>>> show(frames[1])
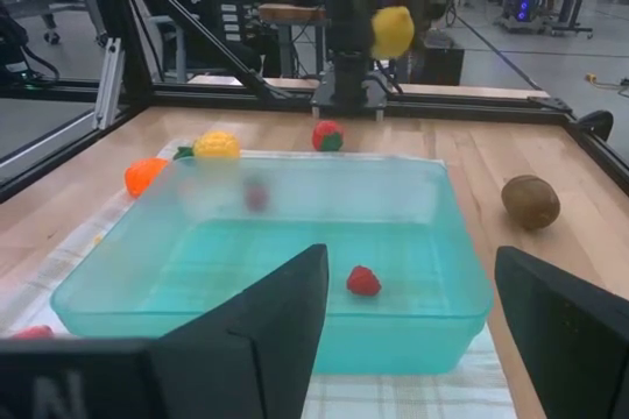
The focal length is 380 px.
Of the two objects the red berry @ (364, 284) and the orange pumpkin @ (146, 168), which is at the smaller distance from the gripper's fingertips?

the red berry

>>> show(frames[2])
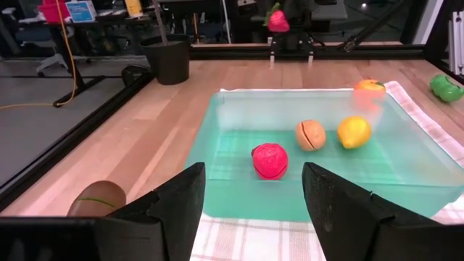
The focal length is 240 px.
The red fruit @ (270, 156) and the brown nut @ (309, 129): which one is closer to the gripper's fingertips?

the red fruit

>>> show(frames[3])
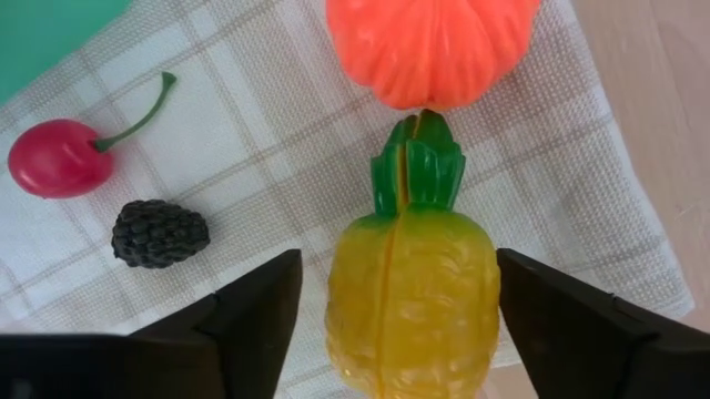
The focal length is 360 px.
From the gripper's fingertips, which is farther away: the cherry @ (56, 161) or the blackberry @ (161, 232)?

the cherry

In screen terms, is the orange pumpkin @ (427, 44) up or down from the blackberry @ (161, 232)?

up

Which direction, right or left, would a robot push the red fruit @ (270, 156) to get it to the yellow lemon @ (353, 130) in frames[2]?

right

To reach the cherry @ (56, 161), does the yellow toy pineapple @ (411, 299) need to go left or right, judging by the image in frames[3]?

left

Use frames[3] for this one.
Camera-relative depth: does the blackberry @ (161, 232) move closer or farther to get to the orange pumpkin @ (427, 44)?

closer

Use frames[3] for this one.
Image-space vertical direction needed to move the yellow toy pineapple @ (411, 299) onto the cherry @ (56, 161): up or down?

up

